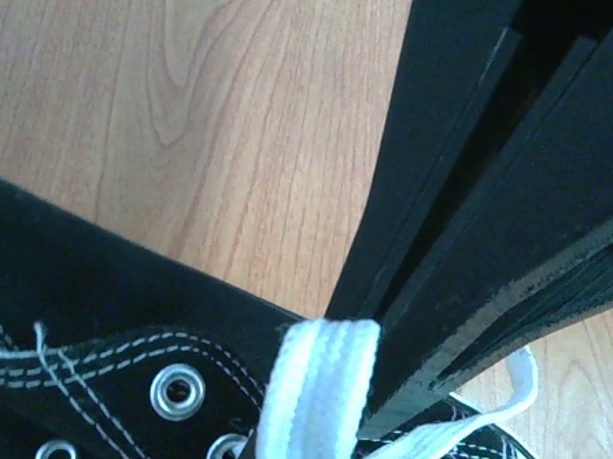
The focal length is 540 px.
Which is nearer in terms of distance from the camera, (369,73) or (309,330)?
(309,330)

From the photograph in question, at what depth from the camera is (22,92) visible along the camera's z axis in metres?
0.177

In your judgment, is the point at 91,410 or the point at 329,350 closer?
the point at 329,350

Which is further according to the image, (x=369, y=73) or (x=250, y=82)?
(x=369, y=73)

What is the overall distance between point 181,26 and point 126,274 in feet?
0.385

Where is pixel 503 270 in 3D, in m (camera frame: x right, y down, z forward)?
(0.024, 0.005, 0.066)

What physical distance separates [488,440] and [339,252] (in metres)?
0.084

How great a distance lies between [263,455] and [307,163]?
0.501 ft

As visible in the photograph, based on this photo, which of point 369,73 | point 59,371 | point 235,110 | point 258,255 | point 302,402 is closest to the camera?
point 302,402

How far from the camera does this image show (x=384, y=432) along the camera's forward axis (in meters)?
0.090

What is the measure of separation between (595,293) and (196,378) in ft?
0.238

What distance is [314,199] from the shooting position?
8.09 inches

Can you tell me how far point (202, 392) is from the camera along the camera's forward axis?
0.100 meters

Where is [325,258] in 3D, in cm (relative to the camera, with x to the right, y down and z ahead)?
(0.7, 1.1, 19.7)

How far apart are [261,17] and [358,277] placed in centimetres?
18.3

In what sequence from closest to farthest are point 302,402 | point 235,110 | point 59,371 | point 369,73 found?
point 302,402, point 59,371, point 235,110, point 369,73

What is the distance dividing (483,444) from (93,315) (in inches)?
4.26

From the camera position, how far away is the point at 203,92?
20.5 centimetres

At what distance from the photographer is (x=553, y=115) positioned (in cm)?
6.3

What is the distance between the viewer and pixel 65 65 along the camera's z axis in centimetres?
18.7

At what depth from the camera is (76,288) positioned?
134 mm

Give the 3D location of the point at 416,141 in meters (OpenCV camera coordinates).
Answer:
(0.015, -0.012, 0.075)

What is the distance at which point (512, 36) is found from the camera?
2.69 inches
